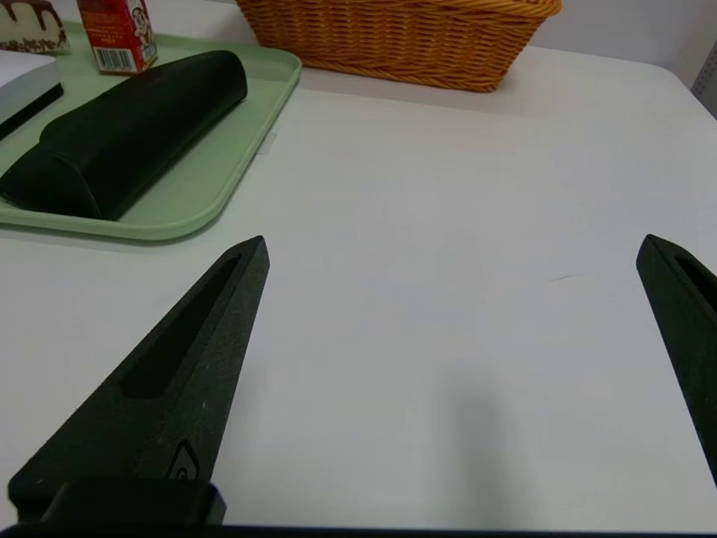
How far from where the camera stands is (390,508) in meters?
0.169

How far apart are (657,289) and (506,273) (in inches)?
6.28

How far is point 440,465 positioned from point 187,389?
12.9 centimetres

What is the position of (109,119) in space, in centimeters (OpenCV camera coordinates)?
(-13.4, -8.1, 27.7)

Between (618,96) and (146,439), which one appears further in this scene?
(618,96)

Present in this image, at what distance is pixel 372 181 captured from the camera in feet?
1.050

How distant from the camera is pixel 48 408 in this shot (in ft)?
0.640

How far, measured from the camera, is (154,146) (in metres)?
0.288

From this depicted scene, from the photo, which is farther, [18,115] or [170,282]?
[18,115]

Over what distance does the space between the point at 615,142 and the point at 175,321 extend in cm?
40.1

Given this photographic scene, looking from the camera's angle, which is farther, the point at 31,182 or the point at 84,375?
the point at 31,182

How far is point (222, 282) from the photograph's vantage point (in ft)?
0.335

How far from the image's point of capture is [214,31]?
1.623 feet

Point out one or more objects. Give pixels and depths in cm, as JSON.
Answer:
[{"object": "pouch", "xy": [122, 131], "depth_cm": 27.3}]

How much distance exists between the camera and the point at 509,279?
0.843ft

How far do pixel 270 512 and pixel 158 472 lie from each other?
0.113 metres

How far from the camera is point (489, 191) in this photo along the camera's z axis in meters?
0.318

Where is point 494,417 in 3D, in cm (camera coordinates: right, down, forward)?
(5.7, 6.1, 19.5)
